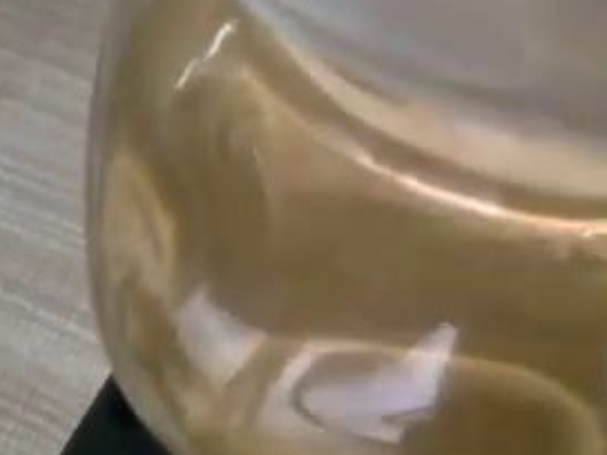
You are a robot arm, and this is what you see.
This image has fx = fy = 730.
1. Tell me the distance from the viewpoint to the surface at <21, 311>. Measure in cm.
20.6 centimetres
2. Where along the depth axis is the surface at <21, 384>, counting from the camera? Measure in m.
0.198 metres
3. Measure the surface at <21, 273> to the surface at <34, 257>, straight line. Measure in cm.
0.5 centimetres
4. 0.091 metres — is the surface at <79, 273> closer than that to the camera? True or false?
False
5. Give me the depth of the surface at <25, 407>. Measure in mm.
196 millimetres
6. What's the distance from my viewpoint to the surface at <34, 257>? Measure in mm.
212 millimetres
